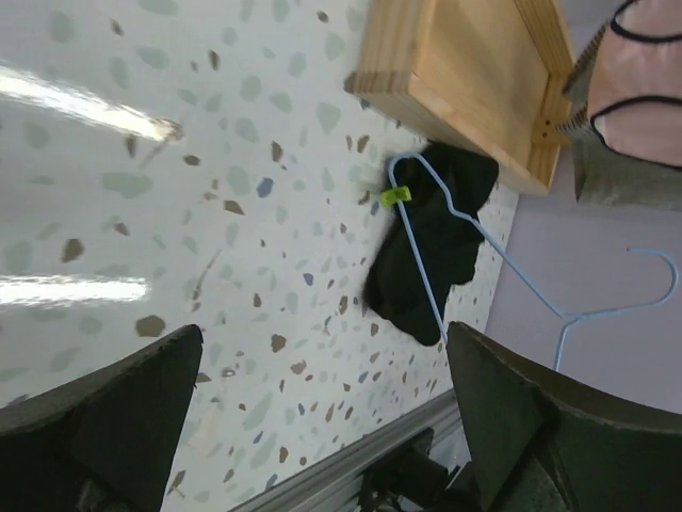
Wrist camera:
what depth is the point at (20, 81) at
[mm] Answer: 173
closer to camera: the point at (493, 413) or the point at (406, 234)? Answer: point at (493, 413)
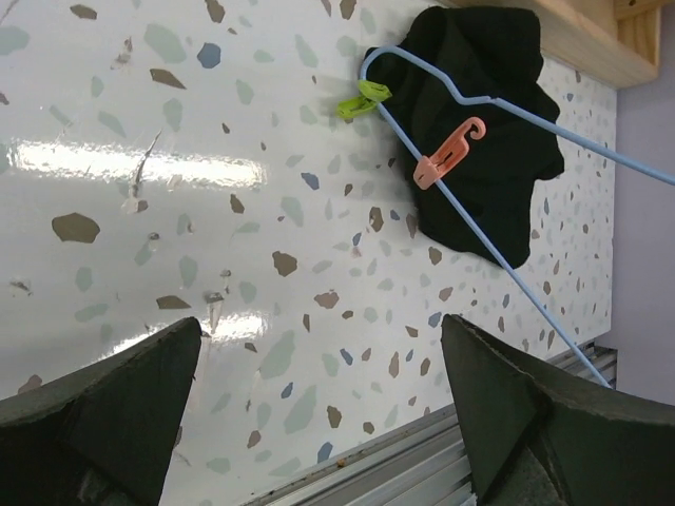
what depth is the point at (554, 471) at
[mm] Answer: 75
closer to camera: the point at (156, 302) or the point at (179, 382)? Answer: point at (179, 382)
